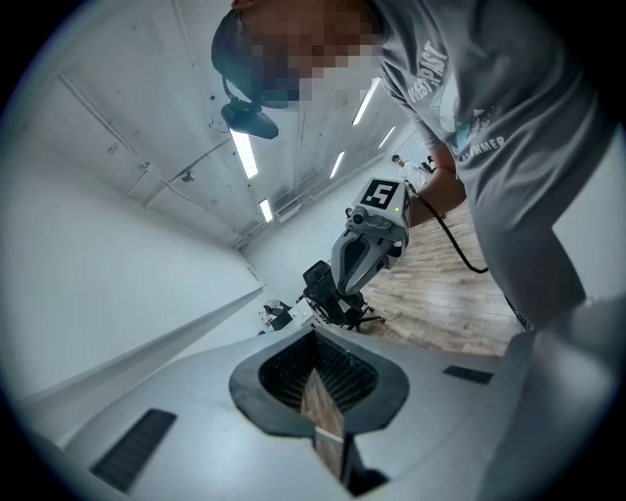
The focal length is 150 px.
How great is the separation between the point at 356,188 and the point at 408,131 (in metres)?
3.47

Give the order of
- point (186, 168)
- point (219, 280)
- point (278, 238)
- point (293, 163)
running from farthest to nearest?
point (278, 238)
point (293, 163)
point (219, 280)
point (186, 168)

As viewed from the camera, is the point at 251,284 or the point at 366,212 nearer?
the point at 366,212

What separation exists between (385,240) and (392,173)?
6729mm

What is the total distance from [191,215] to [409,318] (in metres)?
3.63

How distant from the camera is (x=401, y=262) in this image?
2.42m

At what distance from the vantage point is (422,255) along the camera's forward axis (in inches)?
81.57

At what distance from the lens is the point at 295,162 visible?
138.77 inches

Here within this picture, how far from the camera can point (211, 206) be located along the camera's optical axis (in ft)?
8.73

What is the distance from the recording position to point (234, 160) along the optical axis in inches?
86.97

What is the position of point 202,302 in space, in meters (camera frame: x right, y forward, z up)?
(-1.199, 1.340, -0.564)

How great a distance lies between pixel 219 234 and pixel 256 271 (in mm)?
1793

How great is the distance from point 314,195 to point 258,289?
11.614 feet

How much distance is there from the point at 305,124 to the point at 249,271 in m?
4.04

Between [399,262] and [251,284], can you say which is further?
[251,284]

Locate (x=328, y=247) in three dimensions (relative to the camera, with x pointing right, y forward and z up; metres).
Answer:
(0.485, 4.773, 0.131)

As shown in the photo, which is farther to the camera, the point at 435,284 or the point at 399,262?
the point at 399,262

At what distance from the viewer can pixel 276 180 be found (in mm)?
3585

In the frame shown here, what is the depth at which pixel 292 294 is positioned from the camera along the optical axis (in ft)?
14.81

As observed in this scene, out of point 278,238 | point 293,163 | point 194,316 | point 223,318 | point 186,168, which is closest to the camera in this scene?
point 194,316

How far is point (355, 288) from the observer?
191mm

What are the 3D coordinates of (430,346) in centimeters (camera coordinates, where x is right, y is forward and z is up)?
(94.6, 87.5, -77.2)

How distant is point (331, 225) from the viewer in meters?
4.92
